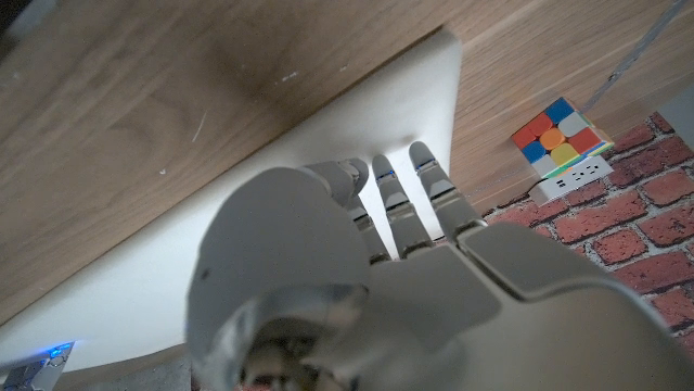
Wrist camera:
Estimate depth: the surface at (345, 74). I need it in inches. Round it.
5 in
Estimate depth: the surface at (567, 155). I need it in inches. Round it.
10 in
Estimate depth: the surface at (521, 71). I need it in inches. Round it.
7 in
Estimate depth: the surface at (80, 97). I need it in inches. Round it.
4 in
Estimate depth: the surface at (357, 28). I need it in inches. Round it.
4 in
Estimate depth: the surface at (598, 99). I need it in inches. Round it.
11 in
